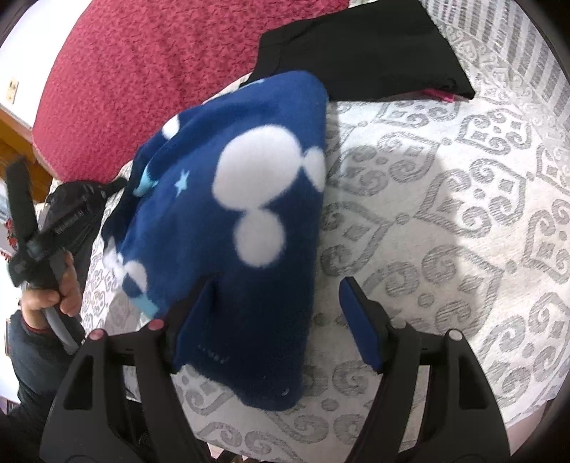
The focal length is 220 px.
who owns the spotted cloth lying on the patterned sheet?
i can't tell who owns it from the photo.
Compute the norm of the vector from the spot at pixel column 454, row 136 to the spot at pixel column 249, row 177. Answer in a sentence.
That's roughly 192 millimeters.
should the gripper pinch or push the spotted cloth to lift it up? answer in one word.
pinch
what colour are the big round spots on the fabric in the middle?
the big round spots are white.
